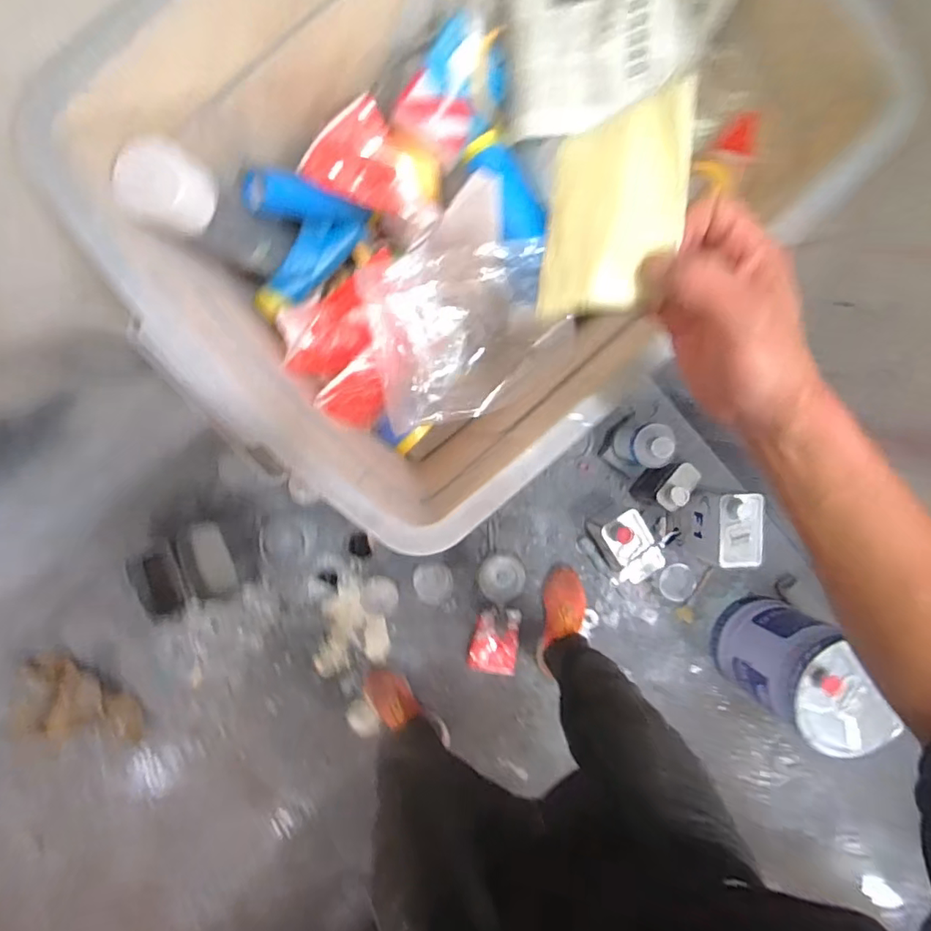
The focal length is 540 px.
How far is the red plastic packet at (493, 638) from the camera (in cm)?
144.2
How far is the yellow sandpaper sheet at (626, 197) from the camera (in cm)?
32.1
